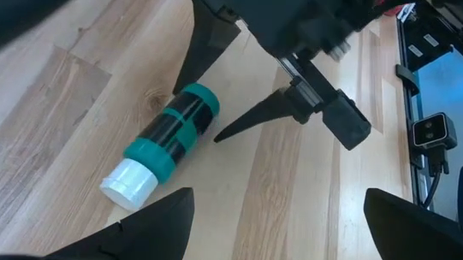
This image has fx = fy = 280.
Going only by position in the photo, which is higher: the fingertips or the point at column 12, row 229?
the fingertips
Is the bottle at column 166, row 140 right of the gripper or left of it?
left
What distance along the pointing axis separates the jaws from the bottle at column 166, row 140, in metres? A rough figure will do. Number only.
0.07
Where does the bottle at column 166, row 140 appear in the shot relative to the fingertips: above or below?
above
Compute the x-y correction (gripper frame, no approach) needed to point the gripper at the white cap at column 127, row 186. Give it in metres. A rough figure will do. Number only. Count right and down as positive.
-0.09, 0.02
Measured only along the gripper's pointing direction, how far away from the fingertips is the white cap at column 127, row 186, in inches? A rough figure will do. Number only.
2
